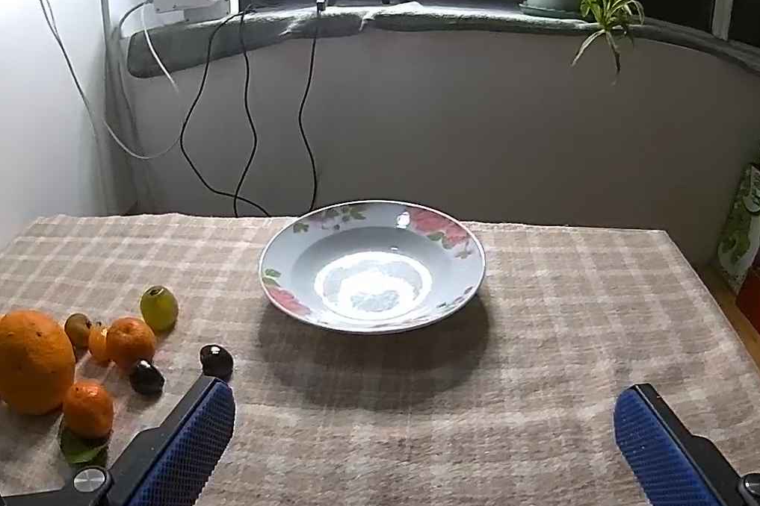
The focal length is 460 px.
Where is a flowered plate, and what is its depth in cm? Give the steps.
Position in the image: (374, 265)
Endpoints: (259, 267), (484, 267)
Apparent size = 484 - 259 = 225 px
True size: about 17.7 cm
Distance from the camera = focal length * true size / apparent size = 460 * 17.7 / 225 = 36.2 cm
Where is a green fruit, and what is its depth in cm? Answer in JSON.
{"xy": [158, 305], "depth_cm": 31.7}
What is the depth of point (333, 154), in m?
0.73
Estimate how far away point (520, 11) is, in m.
0.69
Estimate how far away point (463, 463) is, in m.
0.24
